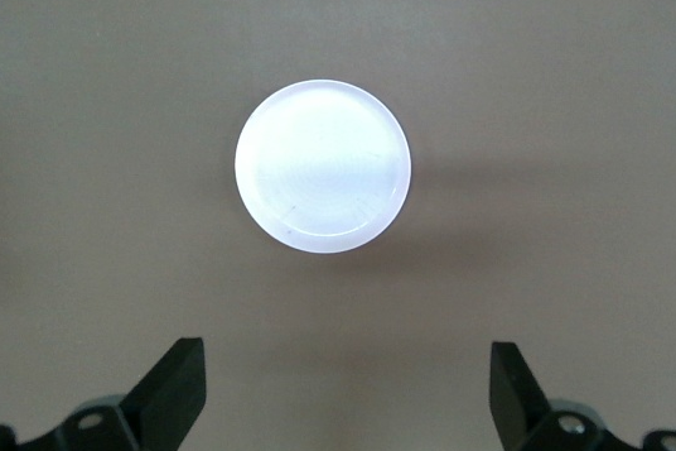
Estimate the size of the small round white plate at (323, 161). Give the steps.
Physical size ≈ 18.4 cm
Edges: (261, 104), (384, 227)
Size in the image = √((384 - 261)² + (227 - 104)²) = 174 px
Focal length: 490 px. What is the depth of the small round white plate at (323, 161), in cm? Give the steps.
Distance = focal length × physical size / size in the image = 490 × 18.4 / 174 = 51.8 cm
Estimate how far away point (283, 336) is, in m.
0.56
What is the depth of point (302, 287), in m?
0.56
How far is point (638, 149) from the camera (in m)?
0.54
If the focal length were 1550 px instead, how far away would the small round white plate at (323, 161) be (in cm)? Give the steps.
Distance = focal length × physical size / size in the image = 1550 × 18.4 / 174 = 163.9 cm
